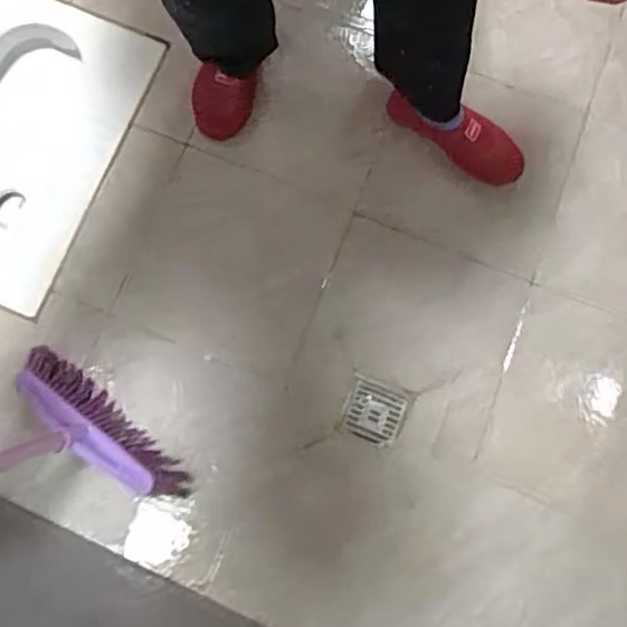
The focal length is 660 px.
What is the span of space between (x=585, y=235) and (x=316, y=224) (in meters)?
0.441

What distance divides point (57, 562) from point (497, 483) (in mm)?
662

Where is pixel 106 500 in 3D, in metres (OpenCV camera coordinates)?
(-0.308, 0.259, 1.031)

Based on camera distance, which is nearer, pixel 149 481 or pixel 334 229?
pixel 149 481

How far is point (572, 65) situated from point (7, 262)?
1124mm

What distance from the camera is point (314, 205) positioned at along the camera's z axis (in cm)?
108.4

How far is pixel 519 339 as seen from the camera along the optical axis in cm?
109.5

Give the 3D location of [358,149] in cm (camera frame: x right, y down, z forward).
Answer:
(7.5, -29.3, 111.0)

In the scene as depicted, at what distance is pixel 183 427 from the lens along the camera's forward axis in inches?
41.37

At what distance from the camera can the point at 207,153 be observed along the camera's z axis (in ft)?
3.492

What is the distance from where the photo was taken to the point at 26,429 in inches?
41.55

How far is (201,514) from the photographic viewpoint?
3.388 feet

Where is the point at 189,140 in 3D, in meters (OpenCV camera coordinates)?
(-0.211, -0.298, 1.062)

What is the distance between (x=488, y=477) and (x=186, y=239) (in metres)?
0.597

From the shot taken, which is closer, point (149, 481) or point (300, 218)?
point (149, 481)

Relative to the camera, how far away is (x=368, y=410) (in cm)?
108.0

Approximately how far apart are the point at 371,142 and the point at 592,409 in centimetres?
55.1

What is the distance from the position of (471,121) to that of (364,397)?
0.470m

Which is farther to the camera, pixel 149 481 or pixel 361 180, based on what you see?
pixel 361 180

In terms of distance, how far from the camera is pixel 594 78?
1118 millimetres

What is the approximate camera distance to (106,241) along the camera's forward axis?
1061 millimetres
